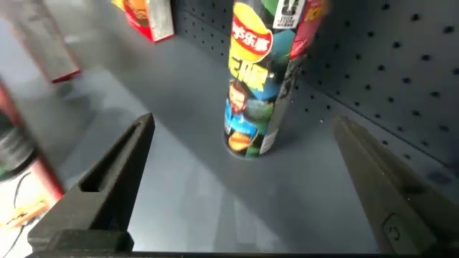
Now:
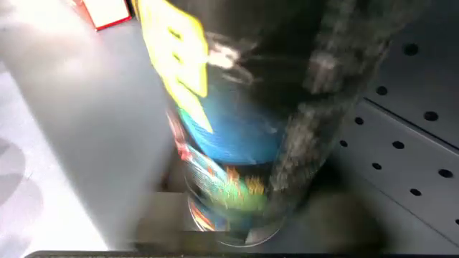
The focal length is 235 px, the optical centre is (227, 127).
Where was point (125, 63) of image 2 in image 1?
[176, 64]
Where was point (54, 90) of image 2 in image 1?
[135, 81]
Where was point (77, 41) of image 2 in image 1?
[139, 48]
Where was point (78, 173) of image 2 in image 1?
[167, 126]
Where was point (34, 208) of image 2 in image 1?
hidden
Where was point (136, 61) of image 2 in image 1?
[184, 63]
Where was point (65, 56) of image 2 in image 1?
[135, 59]
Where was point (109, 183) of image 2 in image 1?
[186, 131]
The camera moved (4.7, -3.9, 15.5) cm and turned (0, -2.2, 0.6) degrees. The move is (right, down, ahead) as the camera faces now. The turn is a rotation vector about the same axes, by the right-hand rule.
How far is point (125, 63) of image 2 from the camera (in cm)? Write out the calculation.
Same point in image 1: (176, 64)
Lens distortion: small
With the camera's turn undone = (176, 64) rotated by (0, 2.2, -0.6) degrees = (185, 65)
Disparity in x = 185 − 125 = 60 px
Pixels from centre = 185 − 227 = -42 px
Depth = (focal length × move right − pixels from centre × move ahead) ÷ disparity = (235 × 4.7 − (-42) × 15.5) ÷ 60 = (1104.5 − (-651)) ÷ 60 = 1755.5 ÷ 60 = 29.3 cm
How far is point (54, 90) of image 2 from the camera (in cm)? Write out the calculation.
Same point in image 1: (135, 81)
Lens distortion: small
With the camera's turn undone = (135, 81) rotated by (0, 2.2, -0.6) degrees = (145, 83)
Disparity in x = 145 − 54 = 91 px
Pixels from centre = 145 − 227 = -82 px
Depth = (focal length × move right − pixels from centre × move ahead) ÷ disparity = (235 × 4.7 − (-82) × 15.5) ÷ 91 = (1104.5 − (-1271)) ÷ 91 = 2375.5 ÷ 91 = 26.1 cm
